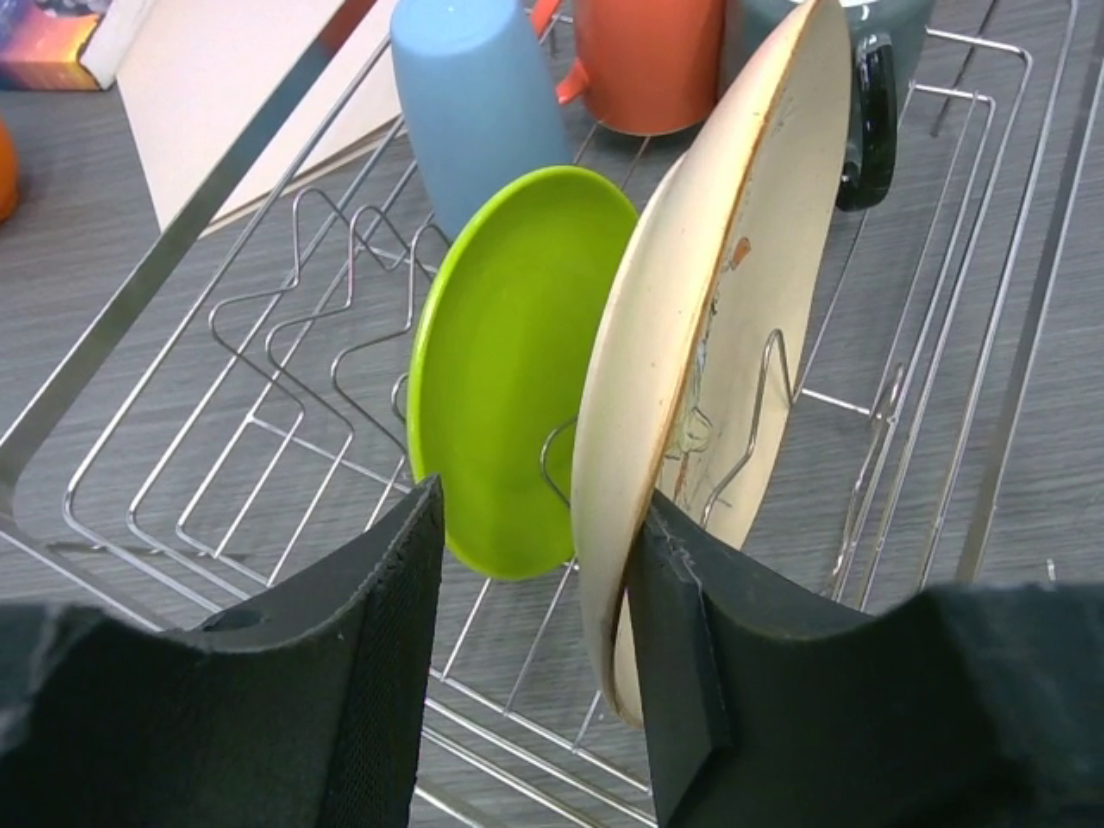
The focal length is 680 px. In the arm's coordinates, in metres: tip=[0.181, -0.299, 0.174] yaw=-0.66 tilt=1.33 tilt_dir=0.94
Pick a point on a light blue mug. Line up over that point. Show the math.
Light blue mug: at (473, 78)
Spot straight below the gripper: (590, 617)
Offset right in the image ≈ -0.031 m
Offset up in the image ≈ 0.181 m
Image right, in the arm's axes = (cos(yaw), sin(yaw)) = (cos(-0.66), sin(-0.66)) = (0.790, -0.613)
Image up, in the arm's axes = (-sin(yaw), cos(yaw)) = (0.613, 0.790)
Move = offset right × image right + offset up × image up = -0.031 × (0.790, -0.613) + 0.181 × (0.613, 0.790) = (0.086, 0.162) m
New position = tip + move = (0.181, -0.299) + (0.086, 0.162) = (0.267, -0.137) m
Length of the move = √(0.086² + 0.162²) = 0.183 m
Lined up already (within 0.02 m)? 0.183 ≥ 0.02, so no
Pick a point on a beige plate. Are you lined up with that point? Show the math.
Beige plate: at (652, 366)
Spot straight below the gripper: (590, 617)
Offset right in the image ≈ 0.025 m
Offset up in the image ≈ 0.015 m
Image right, in the arm's axes = (cos(yaw), sin(yaw)) = (cos(-0.66), sin(-0.66)) = (0.790, -0.613)
Image up, in the arm's axes = (-sin(yaw), cos(yaw)) = (0.613, 0.790)
Move = offset right × image right + offset up × image up = 0.025 × (0.790, -0.613) + 0.015 × (0.613, 0.790) = (0.029, -0.003) m
New position = tip + move = (0.181, -0.299) + (0.029, -0.003) = (0.210, -0.302) m
Length of the move = √(0.029² + (-0.003)²) = 0.029 m
Lined up (within 0.02 m)? 0.029 ≥ 0.02, so no
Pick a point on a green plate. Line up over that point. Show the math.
Green plate: at (508, 328)
Spot straight below the gripper: (590, 617)
Offset right in the image ≈ -0.016 m
Offset up in the image ≈ 0.071 m
Image right, in the arm's axes = (cos(yaw), sin(yaw)) = (cos(-0.66), sin(-0.66)) = (0.790, -0.613)
Image up, in the arm's axes = (-sin(yaw), cos(yaw)) = (0.613, 0.790)
Move = offset right × image right + offset up × image up = -0.016 × (0.790, -0.613) + 0.071 × (0.613, 0.790) = (0.031, 0.066) m
New position = tip + move = (0.181, -0.299) + (0.031, 0.066) = (0.212, -0.233) m
Length of the move = √(0.031² + 0.066²) = 0.073 m
Lined up already (within 0.02 m)? 0.073 ≥ 0.02, so no
